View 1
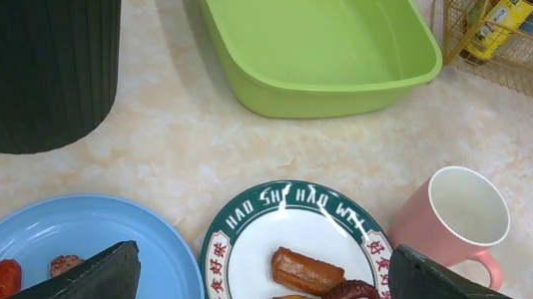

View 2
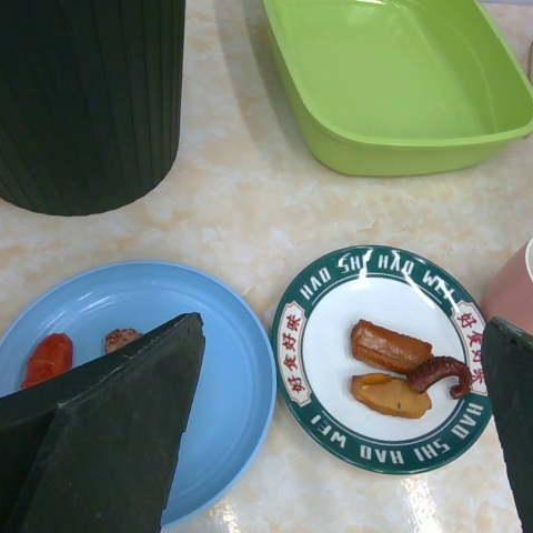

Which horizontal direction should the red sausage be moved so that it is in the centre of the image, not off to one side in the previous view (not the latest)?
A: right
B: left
A
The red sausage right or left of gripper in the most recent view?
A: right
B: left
B
